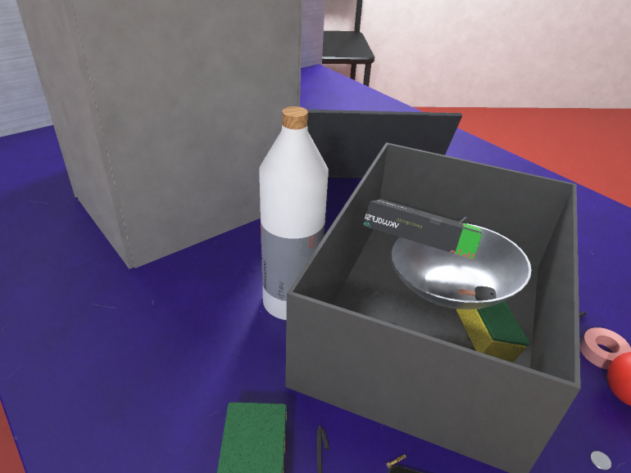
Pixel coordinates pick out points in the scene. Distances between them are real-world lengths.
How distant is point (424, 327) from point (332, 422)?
211 millimetres

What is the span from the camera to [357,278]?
0.818 meters

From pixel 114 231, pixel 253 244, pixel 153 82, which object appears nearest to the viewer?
pixel 153 82

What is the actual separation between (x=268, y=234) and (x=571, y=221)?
1.375 ft

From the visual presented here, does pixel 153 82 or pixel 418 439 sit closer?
pixel 418 439

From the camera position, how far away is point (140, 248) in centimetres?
80.5

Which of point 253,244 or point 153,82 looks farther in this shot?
point 253,244

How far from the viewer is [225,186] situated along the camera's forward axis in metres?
0.853

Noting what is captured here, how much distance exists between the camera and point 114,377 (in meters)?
0.650

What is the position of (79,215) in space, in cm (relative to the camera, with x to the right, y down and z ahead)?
(-43.9, -3.9, 92.6)

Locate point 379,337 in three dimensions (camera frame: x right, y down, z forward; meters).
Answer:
(0.067, 0.107, 0.530)

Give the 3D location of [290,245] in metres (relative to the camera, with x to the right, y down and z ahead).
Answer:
(-0.033, 0.012, 0.656)

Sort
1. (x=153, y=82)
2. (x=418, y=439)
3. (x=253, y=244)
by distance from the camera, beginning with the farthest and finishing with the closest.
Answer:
1. (x=253, y=244)
2. (x=153, y=82)
3. (x=418, y=439)

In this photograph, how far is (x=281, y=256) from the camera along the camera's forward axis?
67.0 cm

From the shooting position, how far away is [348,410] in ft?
2.053

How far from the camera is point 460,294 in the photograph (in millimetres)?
687

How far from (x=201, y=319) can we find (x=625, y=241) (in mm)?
785

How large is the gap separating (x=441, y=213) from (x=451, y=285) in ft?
0.671

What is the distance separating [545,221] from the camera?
0.809 m

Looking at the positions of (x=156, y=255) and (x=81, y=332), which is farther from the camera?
(x=156, y=255)

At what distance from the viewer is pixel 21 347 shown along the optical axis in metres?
0.681

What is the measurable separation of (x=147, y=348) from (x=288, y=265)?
22.7 cm

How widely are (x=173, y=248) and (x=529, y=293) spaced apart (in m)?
0.594
